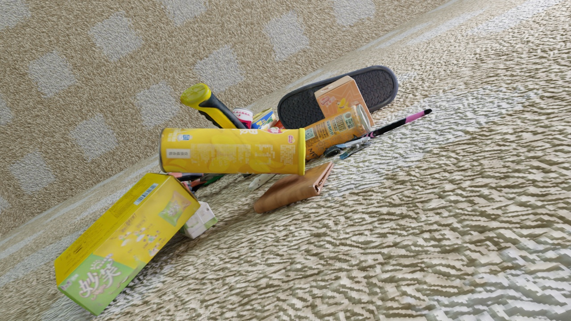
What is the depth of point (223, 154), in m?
0.58
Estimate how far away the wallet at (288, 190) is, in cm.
61.7
